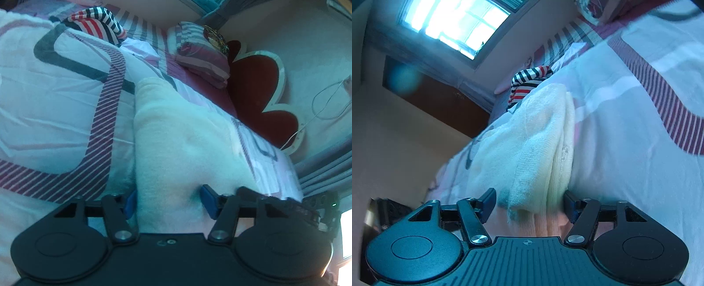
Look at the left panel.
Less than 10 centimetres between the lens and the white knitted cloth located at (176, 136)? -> no
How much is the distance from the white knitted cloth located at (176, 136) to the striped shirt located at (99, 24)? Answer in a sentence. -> The white knitted cloth located at (176, 136) and the striped shirt located at (99, 24) are 63.4 centimetres apart.
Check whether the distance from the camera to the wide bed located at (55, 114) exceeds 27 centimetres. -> no
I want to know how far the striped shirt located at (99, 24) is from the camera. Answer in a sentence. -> Along the camera's viewing axis, the striped shirt located at (99, 24) is 45.4 centimetres out.
